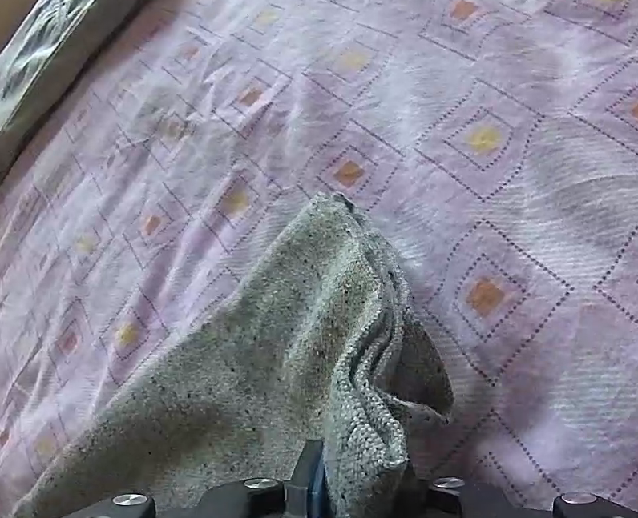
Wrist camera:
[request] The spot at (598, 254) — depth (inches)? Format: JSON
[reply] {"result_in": 5.8}
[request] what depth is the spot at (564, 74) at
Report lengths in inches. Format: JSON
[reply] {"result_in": 7.0}
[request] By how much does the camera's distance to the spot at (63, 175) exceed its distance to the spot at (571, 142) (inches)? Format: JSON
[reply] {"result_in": 8.3}
